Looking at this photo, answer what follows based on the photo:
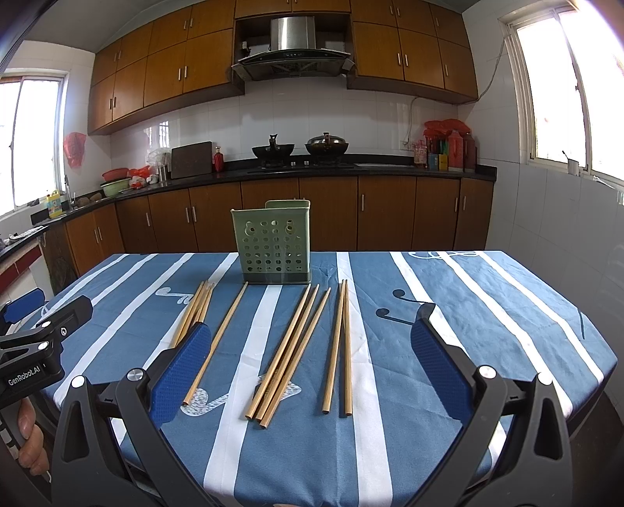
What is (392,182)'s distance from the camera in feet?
4.789

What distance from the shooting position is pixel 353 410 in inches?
7.80

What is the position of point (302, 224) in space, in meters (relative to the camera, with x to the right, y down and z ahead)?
(-0.016, -0.047, 0.388)

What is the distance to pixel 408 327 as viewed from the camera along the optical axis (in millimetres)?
309

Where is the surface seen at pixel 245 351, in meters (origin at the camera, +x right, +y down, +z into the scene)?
(-0.083, 0.123, 0.277)

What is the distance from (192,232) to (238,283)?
52.16 inches

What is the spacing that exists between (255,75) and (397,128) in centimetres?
127.8

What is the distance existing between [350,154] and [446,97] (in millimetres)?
1063

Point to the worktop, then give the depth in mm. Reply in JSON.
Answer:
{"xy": [488, 312], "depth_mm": 313}

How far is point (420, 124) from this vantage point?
1.791 meters

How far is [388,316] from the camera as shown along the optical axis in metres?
0.333

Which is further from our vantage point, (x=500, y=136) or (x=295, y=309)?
(x=500, y=136)

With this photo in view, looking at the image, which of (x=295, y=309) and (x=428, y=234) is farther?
(x=428, y=234)

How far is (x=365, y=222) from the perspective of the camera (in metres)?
1.562

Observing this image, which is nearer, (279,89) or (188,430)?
(188,430)

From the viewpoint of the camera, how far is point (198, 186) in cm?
142.7

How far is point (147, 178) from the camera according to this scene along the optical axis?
5.878 ft

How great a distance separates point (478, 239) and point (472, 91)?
1.278 meters
